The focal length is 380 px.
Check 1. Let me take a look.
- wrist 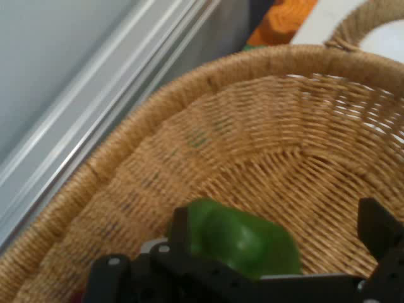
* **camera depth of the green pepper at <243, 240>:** 8 inches
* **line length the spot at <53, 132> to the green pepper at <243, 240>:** 8 inches
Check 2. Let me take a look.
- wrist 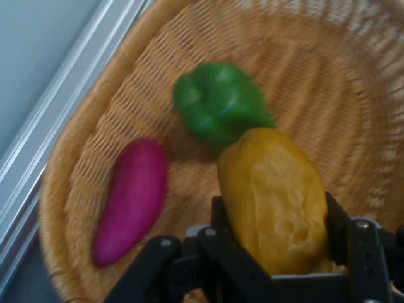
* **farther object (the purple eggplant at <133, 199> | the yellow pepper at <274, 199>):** The purple eggplant
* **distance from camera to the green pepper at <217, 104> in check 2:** 11 inches
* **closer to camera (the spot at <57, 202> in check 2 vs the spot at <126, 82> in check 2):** The spot at <57, 202> in check 2
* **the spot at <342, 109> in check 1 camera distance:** 11 inches
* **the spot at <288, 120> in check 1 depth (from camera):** 12 inches
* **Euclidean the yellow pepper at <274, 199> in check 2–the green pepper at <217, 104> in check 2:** 6 inches
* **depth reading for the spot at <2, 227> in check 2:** 14 inches
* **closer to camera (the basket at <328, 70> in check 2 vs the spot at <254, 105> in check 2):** The spot at <254, 105> in check 2
